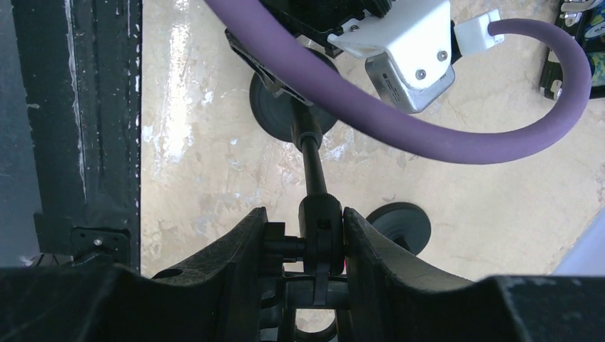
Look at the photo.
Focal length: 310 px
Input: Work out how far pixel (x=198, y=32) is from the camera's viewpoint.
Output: about 0.324 m
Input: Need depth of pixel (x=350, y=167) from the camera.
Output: about 0.417 m
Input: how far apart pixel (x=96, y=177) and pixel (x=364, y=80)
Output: about 0.350 m
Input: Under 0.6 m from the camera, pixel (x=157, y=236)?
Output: yes
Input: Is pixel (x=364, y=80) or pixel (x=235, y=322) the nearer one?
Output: pixel (x=235, y=322)
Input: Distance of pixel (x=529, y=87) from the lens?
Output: about 0.392 m
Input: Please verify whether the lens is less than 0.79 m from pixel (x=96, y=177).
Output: yes
